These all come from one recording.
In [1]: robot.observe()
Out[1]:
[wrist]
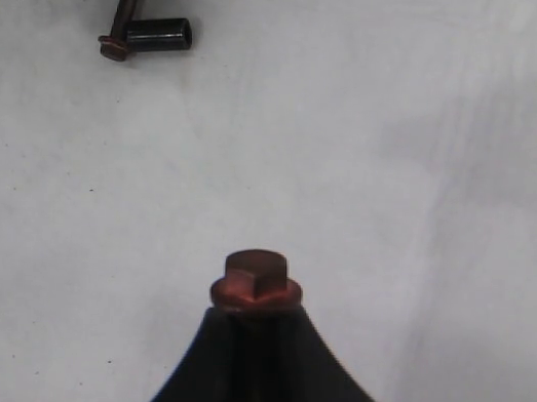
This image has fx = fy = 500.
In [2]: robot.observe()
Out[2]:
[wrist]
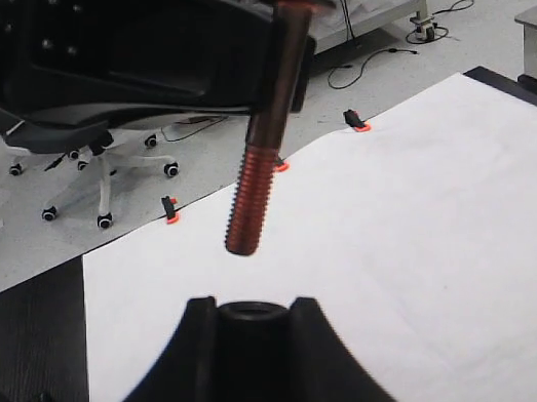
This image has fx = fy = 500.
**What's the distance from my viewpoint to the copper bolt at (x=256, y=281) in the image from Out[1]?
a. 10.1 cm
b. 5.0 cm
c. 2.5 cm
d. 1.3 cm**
a

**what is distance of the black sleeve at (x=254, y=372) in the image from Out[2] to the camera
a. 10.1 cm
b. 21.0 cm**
a

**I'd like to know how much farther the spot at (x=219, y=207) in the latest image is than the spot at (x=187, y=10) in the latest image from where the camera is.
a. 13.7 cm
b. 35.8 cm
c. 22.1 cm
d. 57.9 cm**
d

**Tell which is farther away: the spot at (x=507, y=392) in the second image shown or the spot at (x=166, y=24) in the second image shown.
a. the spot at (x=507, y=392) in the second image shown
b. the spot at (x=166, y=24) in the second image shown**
a

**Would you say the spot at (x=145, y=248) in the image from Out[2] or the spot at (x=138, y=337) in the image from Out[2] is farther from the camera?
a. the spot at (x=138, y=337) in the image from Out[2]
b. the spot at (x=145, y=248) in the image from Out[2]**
b

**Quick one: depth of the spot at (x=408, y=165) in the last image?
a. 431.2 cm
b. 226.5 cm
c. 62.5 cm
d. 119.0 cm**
c

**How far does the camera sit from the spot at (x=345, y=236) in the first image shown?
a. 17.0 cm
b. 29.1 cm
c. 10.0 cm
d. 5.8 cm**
b

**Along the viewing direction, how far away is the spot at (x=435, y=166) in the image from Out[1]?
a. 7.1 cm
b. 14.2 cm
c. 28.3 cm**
c

